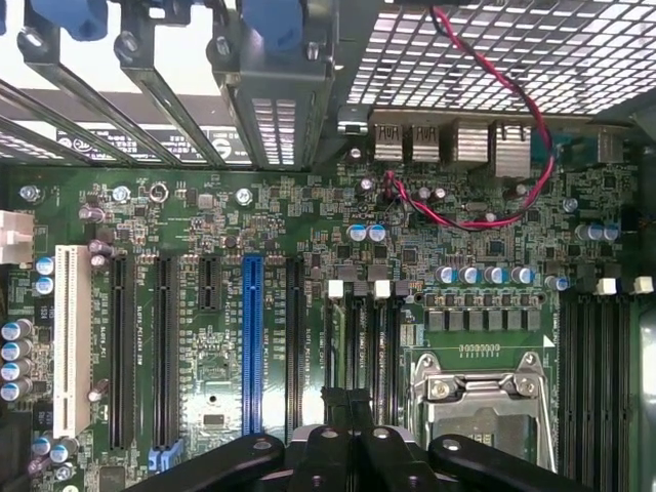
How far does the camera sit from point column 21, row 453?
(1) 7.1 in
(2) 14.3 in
1
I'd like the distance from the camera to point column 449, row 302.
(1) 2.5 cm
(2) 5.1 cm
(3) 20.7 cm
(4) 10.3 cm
3
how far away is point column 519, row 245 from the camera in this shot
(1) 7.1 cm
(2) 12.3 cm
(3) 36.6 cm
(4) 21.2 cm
4
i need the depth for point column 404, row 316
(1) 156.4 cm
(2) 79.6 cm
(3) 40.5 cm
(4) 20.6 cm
4
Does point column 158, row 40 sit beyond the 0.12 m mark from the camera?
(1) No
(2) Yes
1
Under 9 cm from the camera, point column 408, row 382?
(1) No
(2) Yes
1
